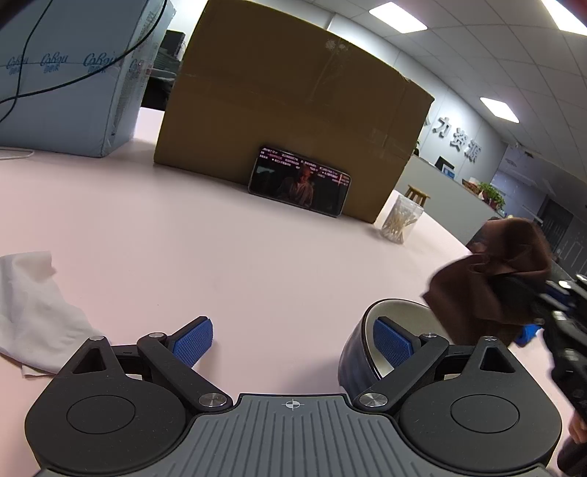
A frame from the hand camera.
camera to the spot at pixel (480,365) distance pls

2.6 in

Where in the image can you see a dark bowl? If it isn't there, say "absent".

(361,352)

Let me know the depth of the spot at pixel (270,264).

9.9 in

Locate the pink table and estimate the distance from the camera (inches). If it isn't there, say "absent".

(220,257), 9.1 in

